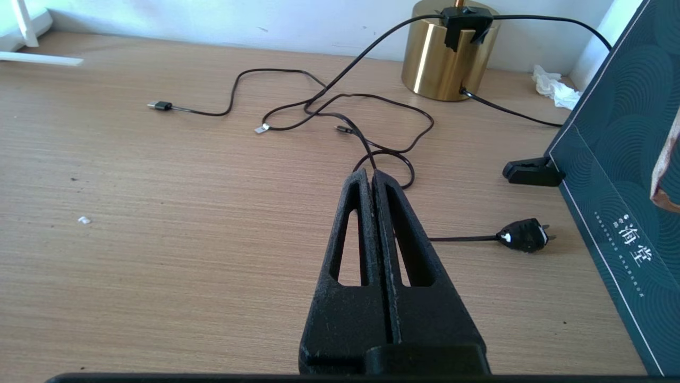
deeper object, the surface at <551, 151> vs the surface at <288, 231> = the surface at <551, 151>
viewer distance to the surface at <631, 200> = 29.4 cm
more distant: the surface at <384, 82> or the surface at <241, 193> = the surface at <384, 82>
the surface at <550, 119> distance from lens = 49.1 cm
the surface at <61, 86> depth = 47.3 cm
